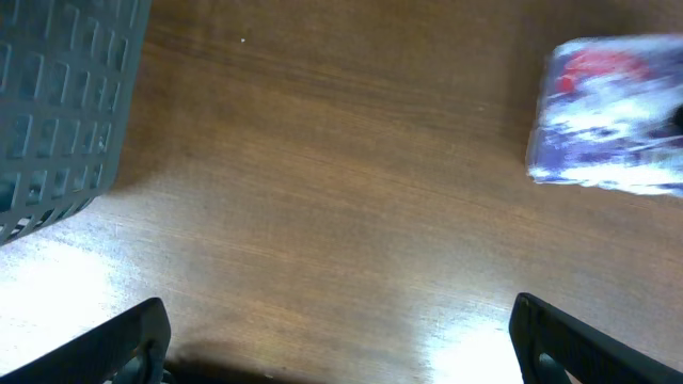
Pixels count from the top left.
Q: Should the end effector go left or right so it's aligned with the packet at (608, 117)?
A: right
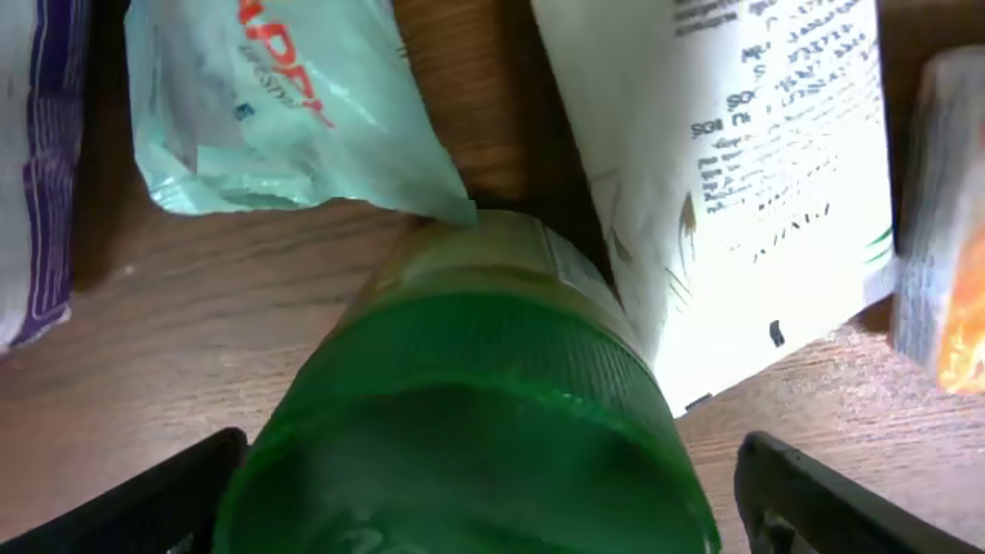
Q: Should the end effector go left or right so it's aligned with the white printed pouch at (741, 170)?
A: right
